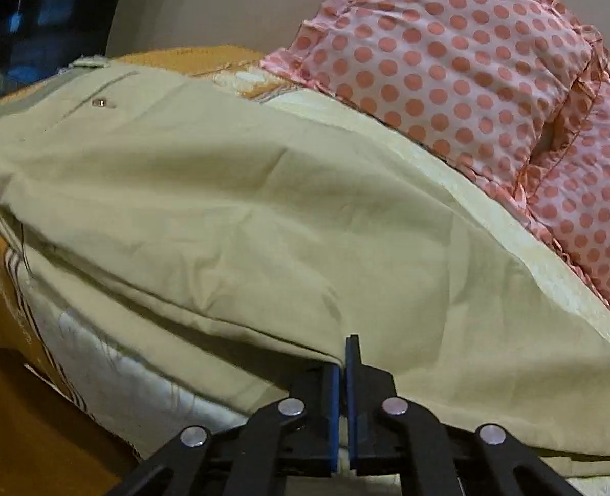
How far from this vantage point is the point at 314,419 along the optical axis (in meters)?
0.073

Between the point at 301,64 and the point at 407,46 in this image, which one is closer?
the point at 407,46

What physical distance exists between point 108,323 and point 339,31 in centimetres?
51.3

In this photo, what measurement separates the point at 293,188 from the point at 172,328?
0.111 meters

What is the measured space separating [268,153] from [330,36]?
15.22 inches

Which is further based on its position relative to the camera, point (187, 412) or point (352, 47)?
point (352, 47)

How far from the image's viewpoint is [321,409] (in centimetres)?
7.7

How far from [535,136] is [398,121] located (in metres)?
0.261

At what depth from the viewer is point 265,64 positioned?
1.546ft

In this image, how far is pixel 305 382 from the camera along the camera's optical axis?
9.1 cm

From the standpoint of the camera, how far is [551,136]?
47.2cm

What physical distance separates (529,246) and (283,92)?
410mm

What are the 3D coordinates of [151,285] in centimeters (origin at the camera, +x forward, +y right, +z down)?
(11.2, -6.0, 1.3)

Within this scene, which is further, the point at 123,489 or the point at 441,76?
the point at 441,76

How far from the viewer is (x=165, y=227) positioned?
136 millimetres

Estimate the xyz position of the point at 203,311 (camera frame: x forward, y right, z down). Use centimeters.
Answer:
(11.3, -3.9, 2.3)

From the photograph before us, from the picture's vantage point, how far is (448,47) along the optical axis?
0.388 m

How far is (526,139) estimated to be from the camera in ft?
1.388

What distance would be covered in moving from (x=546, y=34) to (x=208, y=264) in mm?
631

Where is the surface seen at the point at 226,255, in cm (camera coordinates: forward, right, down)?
(13.7, -3.5, 0.3)

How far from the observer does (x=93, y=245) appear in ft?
0.361

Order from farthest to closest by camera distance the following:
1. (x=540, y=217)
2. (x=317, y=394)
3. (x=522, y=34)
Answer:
(x=540, y=217) > (x=522, y=34) > (x=317, y=394)

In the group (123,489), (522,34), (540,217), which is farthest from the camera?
(540,217)
